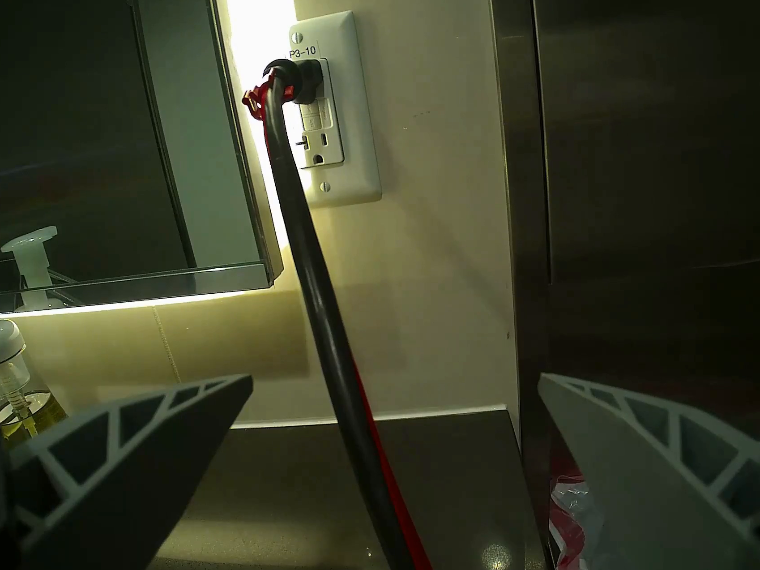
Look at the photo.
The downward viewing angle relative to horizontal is 22 degrees.
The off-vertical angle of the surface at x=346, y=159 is 2 degrees.
